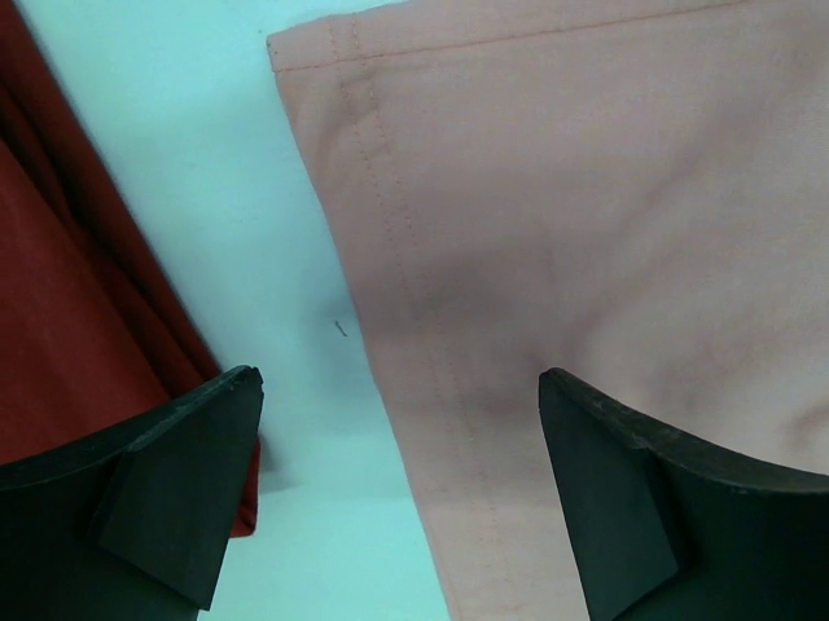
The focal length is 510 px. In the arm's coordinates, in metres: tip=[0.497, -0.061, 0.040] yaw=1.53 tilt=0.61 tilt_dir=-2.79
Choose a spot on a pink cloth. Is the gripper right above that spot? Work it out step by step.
Pink cloth: at (579, 186)
Going straight down, the gripper lands at: (416, 347)
Offset right in the image ~ 0.048 m
Offset up in the image ~ 0.052 m
Image right, in the arm's axes = (cos(yaw), sin(yaw)) = (cos(1.53), sin(1.53)) = (0.041, 0.999)
Image up, in the arm's axes = (-sin(yaw), cos(yaw)) = (-0.999, 0.041)
Move = offset right * image right + offset up * image up = 0.048 * (0.041, 0.999) + 0.052 * (-0.999, 0.041) = (-0.050, 0.050) m
New position = tip + move = (0.497, -0.061) + (-0.050, 0.050) = (0.447, -0.011) m
Length of the move = sqrt((-0.050)**2 + 0.050**2) = 0.071 m
Lined up (within 0.02 m)? 0.071 >= 0.02, so no
